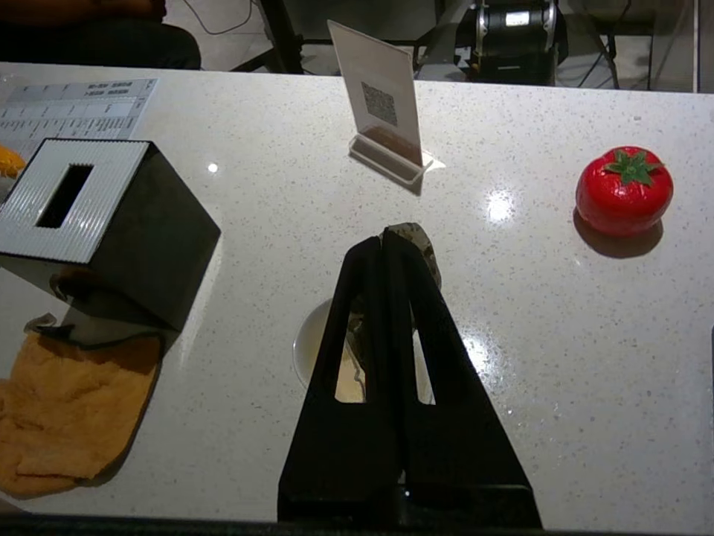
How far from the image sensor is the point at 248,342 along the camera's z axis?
49.4 centimetres

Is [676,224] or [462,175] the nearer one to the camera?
[676,224]

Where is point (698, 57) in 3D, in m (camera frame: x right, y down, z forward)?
(0.753, -0.464, 1.067)

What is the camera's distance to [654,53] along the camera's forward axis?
148.1cm

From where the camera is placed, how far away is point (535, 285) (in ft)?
1.49

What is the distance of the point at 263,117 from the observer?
25.25 inches

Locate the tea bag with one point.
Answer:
(425, 246)

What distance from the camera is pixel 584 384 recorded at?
40.6 centimetres

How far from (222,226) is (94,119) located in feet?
1.13

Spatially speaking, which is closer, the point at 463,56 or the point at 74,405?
the point at 74,405

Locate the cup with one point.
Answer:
(315, 351)

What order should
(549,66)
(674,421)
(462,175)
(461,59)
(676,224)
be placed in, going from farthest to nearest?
(461,59), (549,66), (462,175), (676,224), (674,421)

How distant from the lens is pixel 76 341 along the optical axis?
0.53m

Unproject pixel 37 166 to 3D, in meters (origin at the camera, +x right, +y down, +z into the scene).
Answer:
(-0.310, -0.098, 0.452)

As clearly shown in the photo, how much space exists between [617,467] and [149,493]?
405 millimetres

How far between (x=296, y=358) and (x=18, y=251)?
263 mm

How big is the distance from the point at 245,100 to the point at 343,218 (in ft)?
0.86

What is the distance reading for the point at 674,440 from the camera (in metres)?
0.37

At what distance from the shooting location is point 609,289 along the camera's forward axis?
1.440 ft
